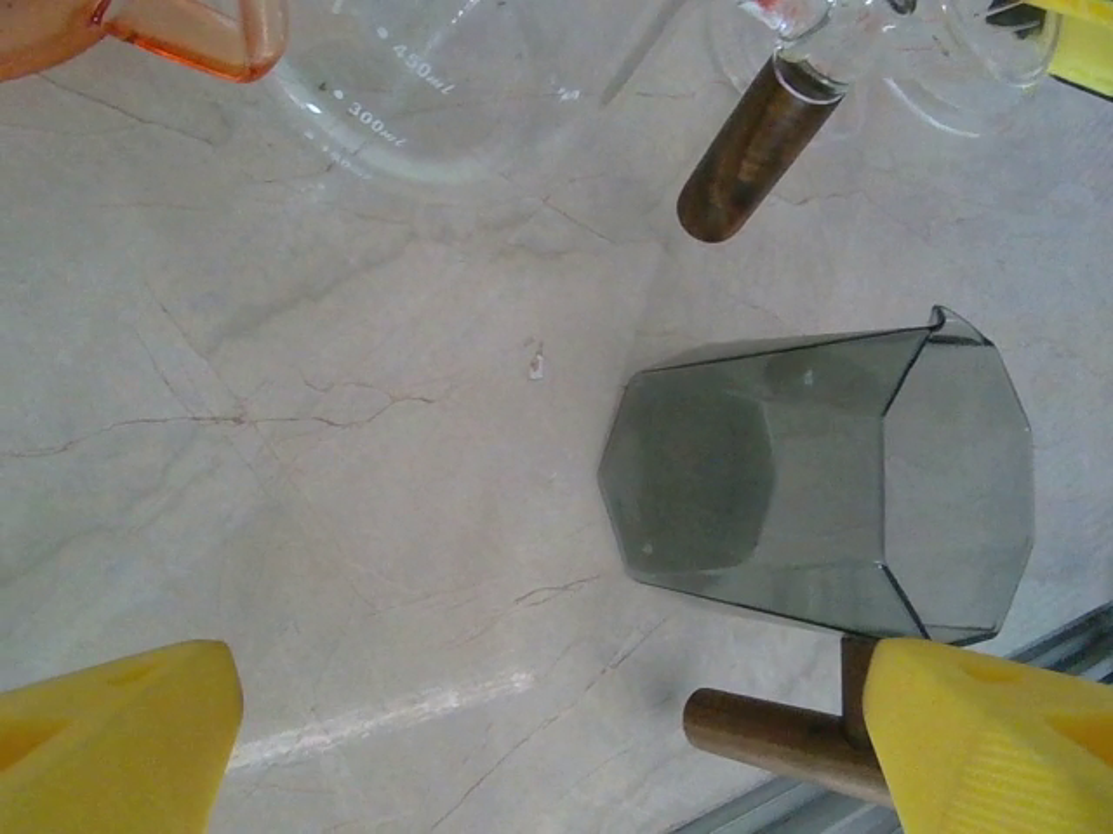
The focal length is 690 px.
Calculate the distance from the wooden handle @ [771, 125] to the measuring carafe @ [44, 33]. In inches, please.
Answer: roughly 6.5 in
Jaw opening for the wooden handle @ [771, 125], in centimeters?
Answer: roughly 2.0 cm
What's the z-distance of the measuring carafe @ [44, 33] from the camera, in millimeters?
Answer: roughly 145 mm
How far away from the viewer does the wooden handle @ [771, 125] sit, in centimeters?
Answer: roughly 16.6 cm
